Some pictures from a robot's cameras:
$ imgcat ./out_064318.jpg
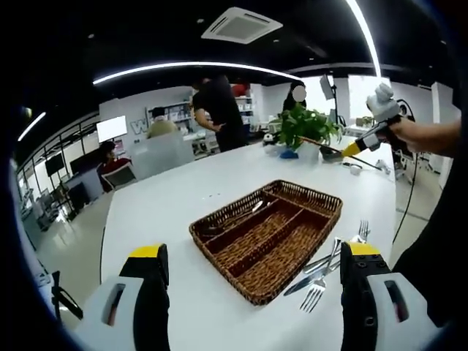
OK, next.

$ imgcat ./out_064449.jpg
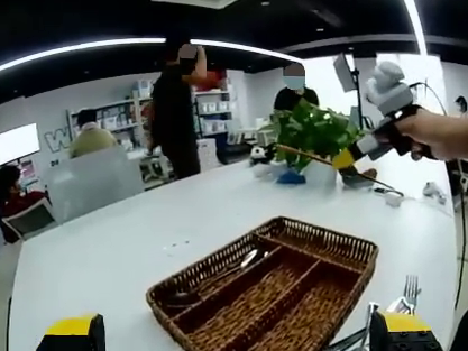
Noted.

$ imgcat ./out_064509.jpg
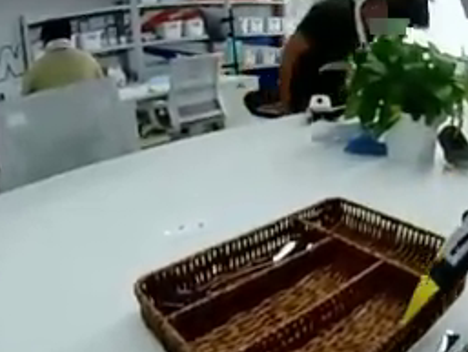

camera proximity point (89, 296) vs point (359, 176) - Point (89, 296).
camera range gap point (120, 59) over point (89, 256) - 459.7 cm.
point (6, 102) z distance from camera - 104.0 cm.
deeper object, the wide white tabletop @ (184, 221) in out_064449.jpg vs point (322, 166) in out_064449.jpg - Point (322, 166) in out_064449.jpg.
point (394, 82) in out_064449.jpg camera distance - 25.4 cm.
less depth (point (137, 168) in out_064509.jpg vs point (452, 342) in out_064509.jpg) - Point (452, 342) in out_064509.jpg.
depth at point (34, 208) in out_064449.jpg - 129.1 cm.
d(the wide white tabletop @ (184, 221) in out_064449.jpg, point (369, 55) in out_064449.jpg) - 566.0 cm.
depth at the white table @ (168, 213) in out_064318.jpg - 49.6 cm.
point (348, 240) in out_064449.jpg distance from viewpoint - 41.6 cm.
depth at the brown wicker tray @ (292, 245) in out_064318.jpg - 32.5 cm.
